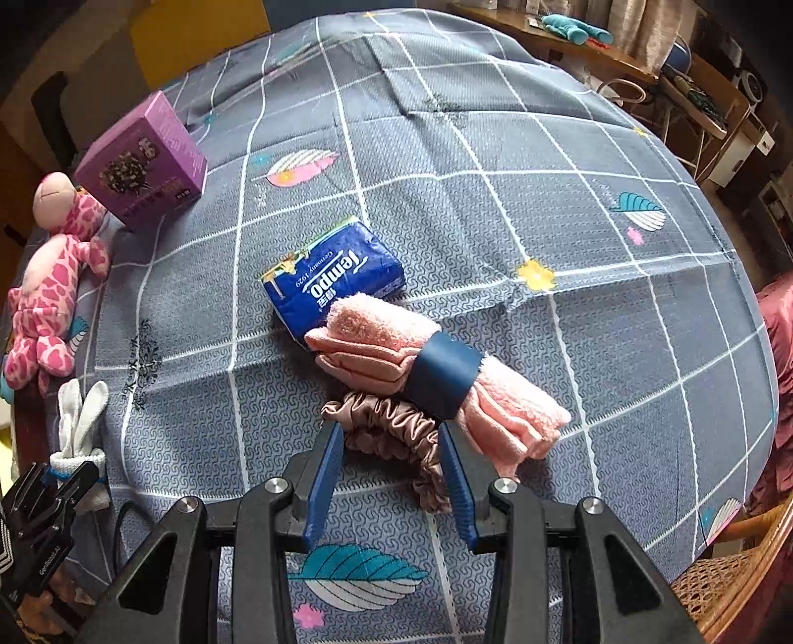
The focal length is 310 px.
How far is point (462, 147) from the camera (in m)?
0.22
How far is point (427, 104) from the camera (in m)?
0.24
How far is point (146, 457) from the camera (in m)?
0.16
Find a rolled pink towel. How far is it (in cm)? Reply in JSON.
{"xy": [436, 377], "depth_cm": 12.6}
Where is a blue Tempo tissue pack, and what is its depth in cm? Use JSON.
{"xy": [332, 283], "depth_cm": 16.0}
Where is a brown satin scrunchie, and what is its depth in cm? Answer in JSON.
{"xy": [392, 426], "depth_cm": 12.6}
